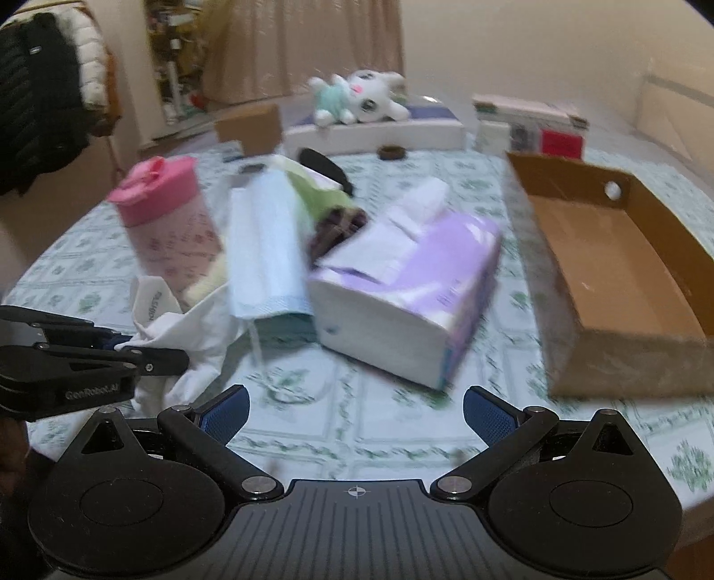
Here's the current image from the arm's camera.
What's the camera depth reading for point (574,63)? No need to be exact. ~94 cm.
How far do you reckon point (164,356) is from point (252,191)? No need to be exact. ~19 cm.
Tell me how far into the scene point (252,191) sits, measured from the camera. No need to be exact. ~31 cm.
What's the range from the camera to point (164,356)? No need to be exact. ~19 cm.
